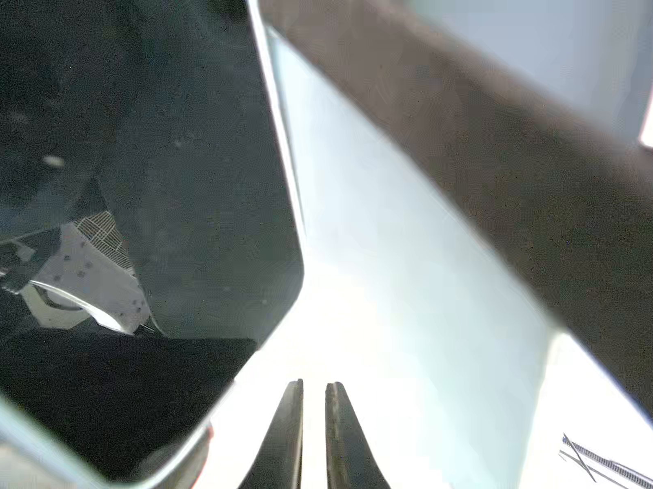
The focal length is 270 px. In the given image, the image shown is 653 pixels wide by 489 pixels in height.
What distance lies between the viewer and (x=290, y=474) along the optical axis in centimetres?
6.1

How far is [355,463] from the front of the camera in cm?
6.2

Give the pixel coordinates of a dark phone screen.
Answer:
(195, 169)

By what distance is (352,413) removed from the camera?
0.078 m

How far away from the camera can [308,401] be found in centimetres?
14.7

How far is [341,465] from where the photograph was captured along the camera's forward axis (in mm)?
64

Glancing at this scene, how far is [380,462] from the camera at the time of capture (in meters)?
0.211
